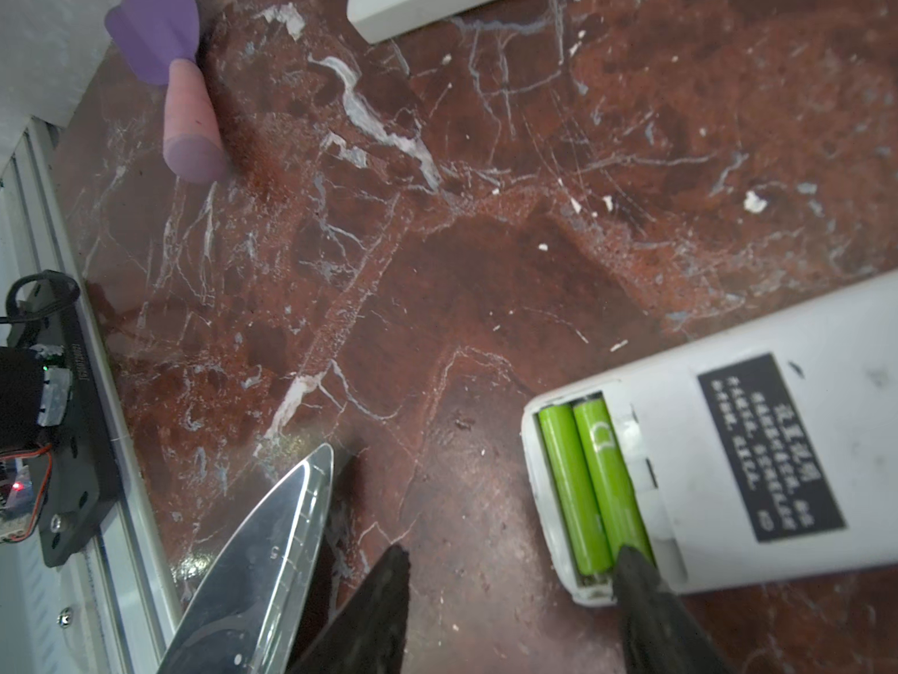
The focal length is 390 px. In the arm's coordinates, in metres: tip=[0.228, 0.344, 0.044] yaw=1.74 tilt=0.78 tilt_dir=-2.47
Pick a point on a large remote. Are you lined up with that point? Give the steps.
Large remote: at (864, 424)
Going straight down, the gripper lands at: (536, 540)
Offset right in the picture ≈ 0.078 m
Offset up in the picture ≈ 0.030 m
Picture right, in the arm's axes = (cos(yaw), sin(yaw)) = (cos(1.74), sin(1.74)) = (-0.168, 0.986)
Picture up, in the arm's axes = (-sin(yaw), cos(yaw)) = (-0.986, -0.168)
Move = offset right × picture right + offset up × picture up = 0.078 × (-0.168, 0.986) + 0.030 × (-0.986, -0.168) = (-0.043, 0.072) m
Target = tip + move = (0.228, 0.344) + (-0.043, 0.072) = (0.185, 0.416) m
Length of the move = √((-0.043)² + 0.072²) = 0.084 m
Lined up (within 0.02 m)? 0.084 ≥ 0.02, so no
